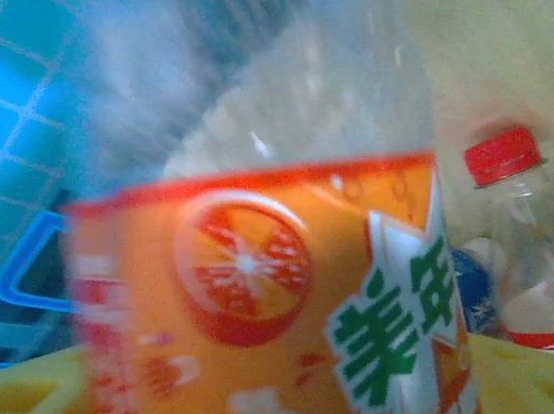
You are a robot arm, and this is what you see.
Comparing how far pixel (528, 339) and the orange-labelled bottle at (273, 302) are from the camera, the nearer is the orange-labelled bottle at (273, 302).
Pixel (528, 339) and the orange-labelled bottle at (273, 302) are seven inches apart.
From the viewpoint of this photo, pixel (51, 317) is sixteen inches away.
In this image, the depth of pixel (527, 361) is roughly three inches.
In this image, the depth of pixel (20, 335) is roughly sixteen inches.
